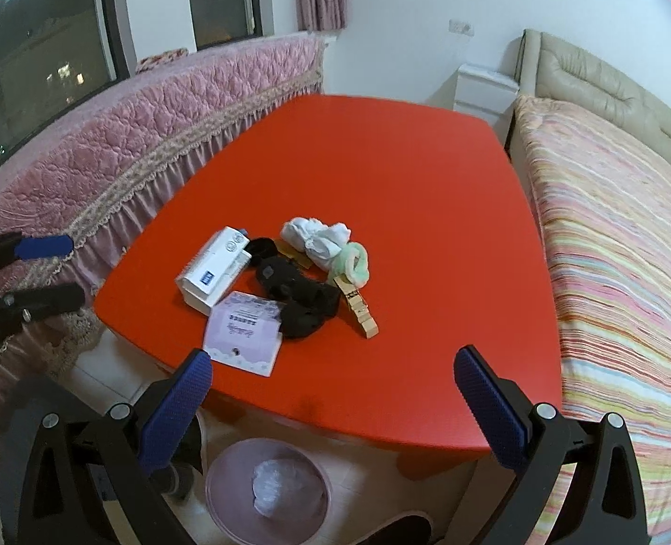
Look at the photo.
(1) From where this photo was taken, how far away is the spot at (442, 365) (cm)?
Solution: Somewhere near 22.2 centimeters.
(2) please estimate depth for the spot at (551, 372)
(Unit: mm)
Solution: Around 205 millimeters.
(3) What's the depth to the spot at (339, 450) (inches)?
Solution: It's 22.3 inches away.
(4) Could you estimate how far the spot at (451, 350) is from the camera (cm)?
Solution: Estimated at 23.0 centimeters.
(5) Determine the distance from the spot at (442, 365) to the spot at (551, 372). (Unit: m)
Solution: I get 0.117 meters.
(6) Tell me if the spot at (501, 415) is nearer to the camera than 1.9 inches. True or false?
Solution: False.
